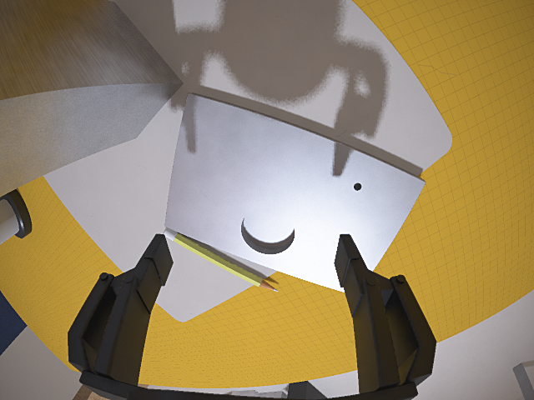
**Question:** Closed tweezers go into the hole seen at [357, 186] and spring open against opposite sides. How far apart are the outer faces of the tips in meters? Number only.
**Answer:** 0.006

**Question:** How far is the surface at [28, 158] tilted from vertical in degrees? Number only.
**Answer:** 0

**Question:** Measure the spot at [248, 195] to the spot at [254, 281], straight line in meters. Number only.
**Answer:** 0.086

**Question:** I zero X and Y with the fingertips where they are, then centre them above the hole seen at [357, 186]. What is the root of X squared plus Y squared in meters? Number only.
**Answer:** 0.068

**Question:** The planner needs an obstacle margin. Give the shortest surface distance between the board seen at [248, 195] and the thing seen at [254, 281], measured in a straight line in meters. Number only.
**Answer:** 0.004

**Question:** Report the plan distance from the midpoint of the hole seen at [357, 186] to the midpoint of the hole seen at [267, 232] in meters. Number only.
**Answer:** 0.078

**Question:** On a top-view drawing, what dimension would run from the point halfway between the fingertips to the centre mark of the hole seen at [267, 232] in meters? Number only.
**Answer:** 0.022

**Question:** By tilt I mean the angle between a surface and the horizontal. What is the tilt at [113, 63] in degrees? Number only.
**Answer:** 90

